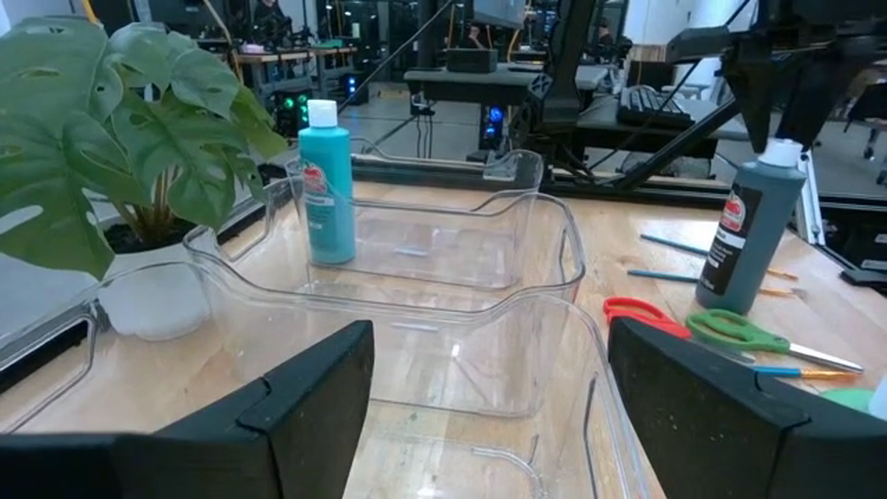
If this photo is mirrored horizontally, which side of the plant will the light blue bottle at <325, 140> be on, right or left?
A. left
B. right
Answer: A
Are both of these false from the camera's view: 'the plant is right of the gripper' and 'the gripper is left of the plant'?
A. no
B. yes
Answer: B
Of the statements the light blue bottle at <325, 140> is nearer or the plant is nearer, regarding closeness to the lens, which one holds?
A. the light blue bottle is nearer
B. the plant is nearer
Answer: B
